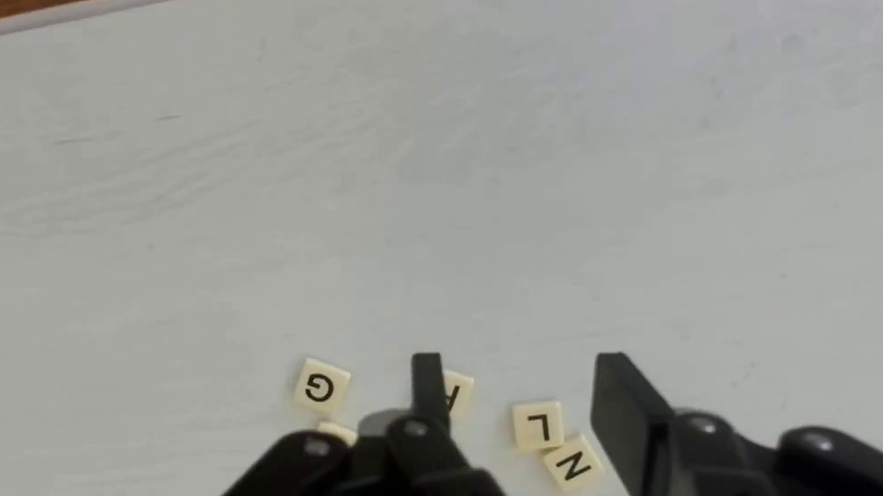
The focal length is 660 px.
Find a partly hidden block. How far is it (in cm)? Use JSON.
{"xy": [572, 460], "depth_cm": 25.9}
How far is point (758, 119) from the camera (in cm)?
22.1
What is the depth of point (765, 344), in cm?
24.4
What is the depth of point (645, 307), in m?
0.242
